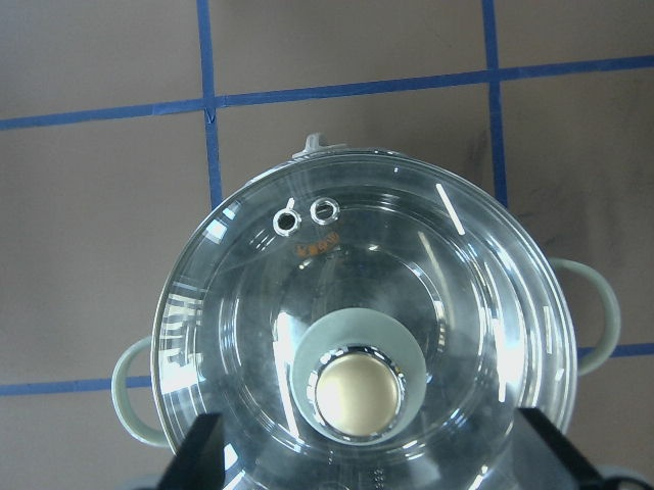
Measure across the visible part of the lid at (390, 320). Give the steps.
Real size: about 23.4 cm
Opposite edges: (155, 320), (569, 320)
Apparent size = 569 - 155 = 414 px
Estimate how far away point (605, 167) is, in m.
0.389
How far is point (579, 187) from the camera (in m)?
0.390
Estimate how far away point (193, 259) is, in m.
0.277
